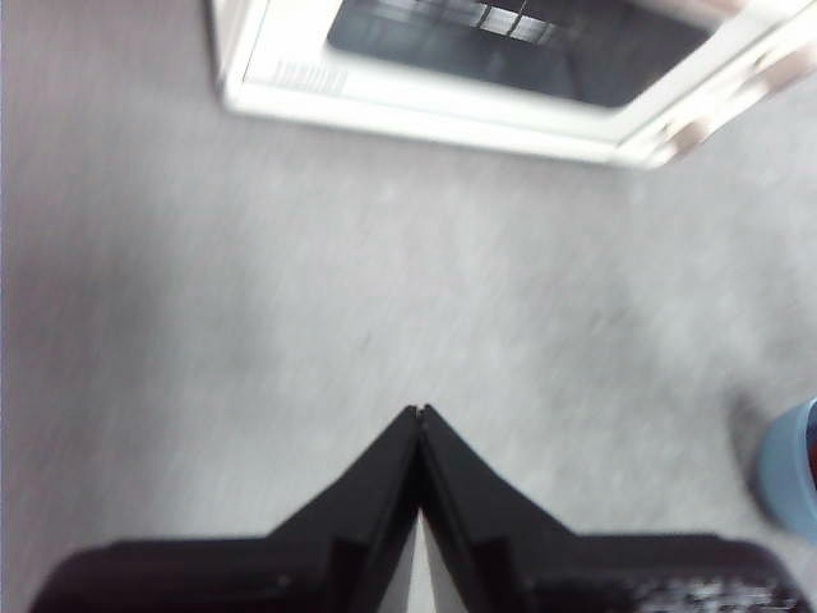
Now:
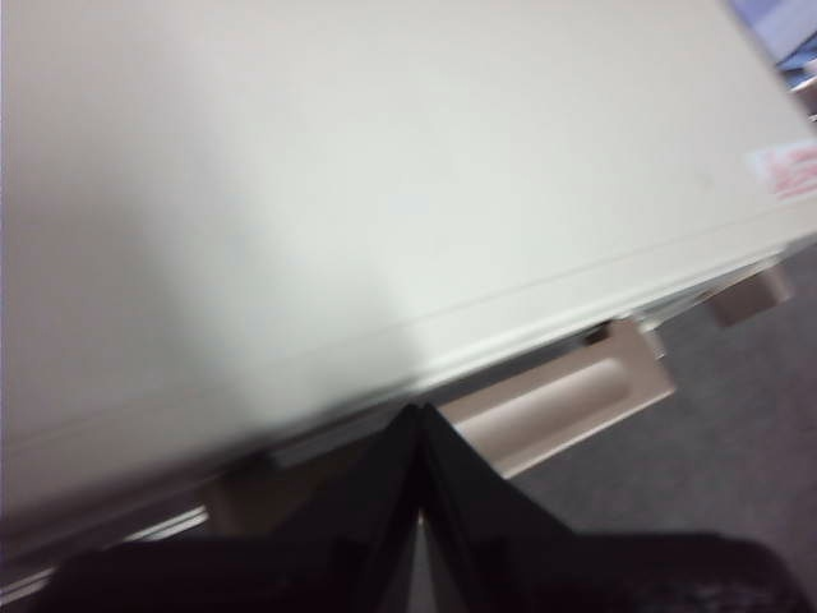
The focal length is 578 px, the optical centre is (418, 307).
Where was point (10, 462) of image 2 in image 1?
out of view
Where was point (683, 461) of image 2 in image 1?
[693, 278]
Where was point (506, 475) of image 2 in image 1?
on the gripper
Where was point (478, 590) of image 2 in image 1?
on the gripper
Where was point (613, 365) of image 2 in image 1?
out of view
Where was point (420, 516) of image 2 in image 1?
on the gripper
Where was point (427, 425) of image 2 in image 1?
on the gripper
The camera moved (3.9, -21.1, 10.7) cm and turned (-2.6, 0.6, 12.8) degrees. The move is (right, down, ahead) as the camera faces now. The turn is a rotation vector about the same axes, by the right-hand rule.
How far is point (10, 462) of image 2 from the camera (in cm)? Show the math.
Same point in image 1: out of view, so can't triangulate
Depth by eye ≈ 9.6 cm
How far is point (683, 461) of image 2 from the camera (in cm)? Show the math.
Same point in image 1: (693, 278)
Lens distortion: small
Without the rotation = (693, 278) rotated by (2.6, -0.6, -12.8) degrees = (671, 192)
Disparity in y = 192 − 461 = -269 px
Pixels from centre = 192 − 307 = -115 px
Depth = (focal length × move down − pixels from centre × move ahead) ÷ disparity = (578 × (-21.1) − (-115) × 10.7) ÷ (-269) = (-12195.8 − (-1230.5)) ÷ (-269) = -10965.3 ÷ (-269) = 40.8 cm
